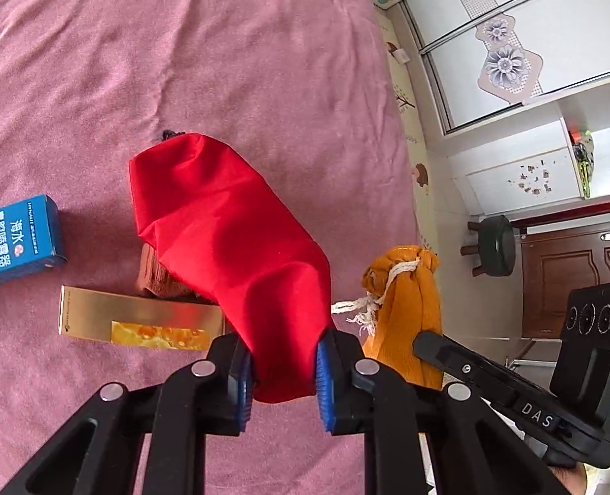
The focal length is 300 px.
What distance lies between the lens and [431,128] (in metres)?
1.368

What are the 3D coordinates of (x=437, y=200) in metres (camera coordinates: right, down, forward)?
(0.669, -0.230, 1.417)

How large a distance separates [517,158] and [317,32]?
51.86 inches

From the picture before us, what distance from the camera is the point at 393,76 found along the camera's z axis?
1338 mm

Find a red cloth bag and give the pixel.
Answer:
(224, 252)

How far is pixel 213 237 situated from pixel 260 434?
0.244m

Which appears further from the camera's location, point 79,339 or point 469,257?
point 469,257

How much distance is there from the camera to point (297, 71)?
333 millimetres

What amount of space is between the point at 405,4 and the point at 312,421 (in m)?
2.094

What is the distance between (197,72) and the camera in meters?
0.261

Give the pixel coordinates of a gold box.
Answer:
(135, 318)

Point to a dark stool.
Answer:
(495, 243)

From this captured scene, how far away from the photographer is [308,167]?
0.327 meters

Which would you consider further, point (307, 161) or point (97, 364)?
point (307, 161)

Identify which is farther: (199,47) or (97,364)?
(199,47)

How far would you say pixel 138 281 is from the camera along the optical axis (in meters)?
0.219

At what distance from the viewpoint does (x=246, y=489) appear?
0.241 meters

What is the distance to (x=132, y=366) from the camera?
0.208 meters

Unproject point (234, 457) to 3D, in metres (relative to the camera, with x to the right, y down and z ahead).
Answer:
(-0.065, 0.209, 0.242)

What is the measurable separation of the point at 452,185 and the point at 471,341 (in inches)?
35.98

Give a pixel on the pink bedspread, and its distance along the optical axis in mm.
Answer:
[86, 54], 196 mm

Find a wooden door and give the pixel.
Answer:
[589, 262]
